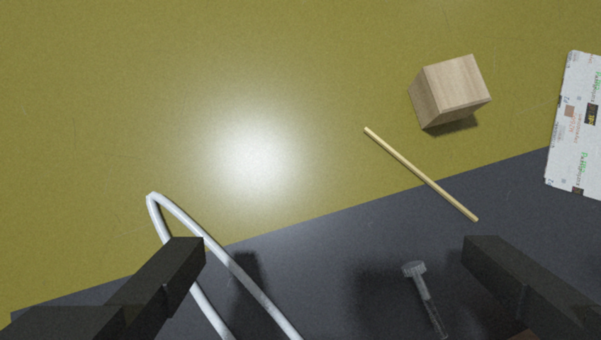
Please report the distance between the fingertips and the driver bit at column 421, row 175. 0.076 m
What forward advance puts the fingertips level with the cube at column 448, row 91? 0.044 m
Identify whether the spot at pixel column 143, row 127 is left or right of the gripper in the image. left
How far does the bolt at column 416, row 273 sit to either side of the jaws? right by 0.045 m
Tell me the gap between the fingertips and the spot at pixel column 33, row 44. 0.244 m
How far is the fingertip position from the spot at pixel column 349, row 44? 0.131 m
